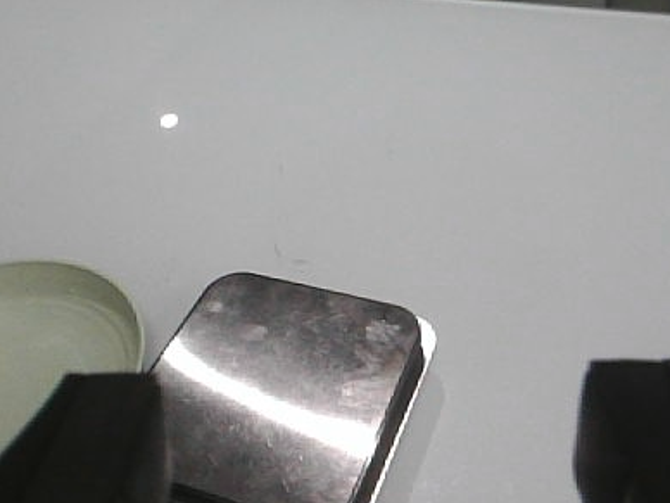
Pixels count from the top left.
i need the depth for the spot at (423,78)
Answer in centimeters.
75.0
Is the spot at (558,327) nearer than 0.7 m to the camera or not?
yes
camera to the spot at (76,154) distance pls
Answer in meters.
0.712
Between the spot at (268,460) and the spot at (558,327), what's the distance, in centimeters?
20.1
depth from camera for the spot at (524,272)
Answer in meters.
0.560
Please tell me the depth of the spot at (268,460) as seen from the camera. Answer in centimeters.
42.9
